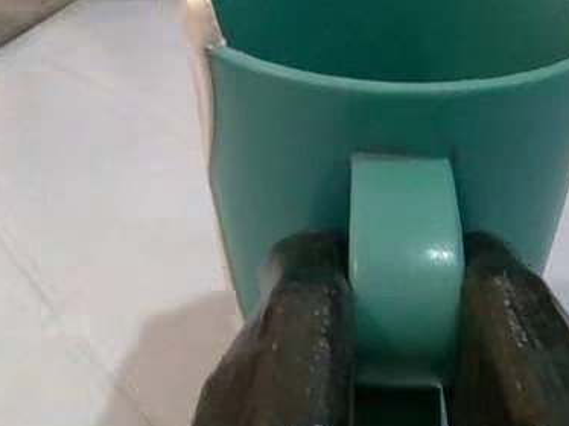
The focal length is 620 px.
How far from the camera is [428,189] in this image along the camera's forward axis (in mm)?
86

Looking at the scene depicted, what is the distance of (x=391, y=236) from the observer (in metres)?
0.079

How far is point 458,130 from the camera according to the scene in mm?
90

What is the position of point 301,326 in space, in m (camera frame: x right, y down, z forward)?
(0.002, 0.013, 0.068)

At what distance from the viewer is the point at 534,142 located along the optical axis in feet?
0.320

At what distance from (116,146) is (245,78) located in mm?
255

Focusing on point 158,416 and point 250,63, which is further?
point 158,416

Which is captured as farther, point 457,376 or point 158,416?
point 158,416

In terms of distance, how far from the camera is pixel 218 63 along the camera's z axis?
0.348 feet

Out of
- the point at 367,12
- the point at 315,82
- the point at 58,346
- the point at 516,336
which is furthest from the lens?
the point at 58,346

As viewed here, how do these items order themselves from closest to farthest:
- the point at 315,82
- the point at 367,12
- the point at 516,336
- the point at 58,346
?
the point at 516,336, the point at 315,82, the point at 367,12, the point at 58,346

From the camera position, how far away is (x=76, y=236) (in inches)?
10.27

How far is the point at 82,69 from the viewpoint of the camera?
46.3 centimetres

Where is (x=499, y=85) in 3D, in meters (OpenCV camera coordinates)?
(0.031, -0.018, 0.088)

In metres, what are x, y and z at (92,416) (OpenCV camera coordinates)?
(-0.054, 0.057, 0.177)

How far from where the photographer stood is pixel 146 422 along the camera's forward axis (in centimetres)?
17.4

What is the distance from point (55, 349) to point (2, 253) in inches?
2.72

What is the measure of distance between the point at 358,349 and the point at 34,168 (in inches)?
11.04

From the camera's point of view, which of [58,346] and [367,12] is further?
[58,346]

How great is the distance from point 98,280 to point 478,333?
0.617 ft

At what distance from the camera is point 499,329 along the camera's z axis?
0.066 metres

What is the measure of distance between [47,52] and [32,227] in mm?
281
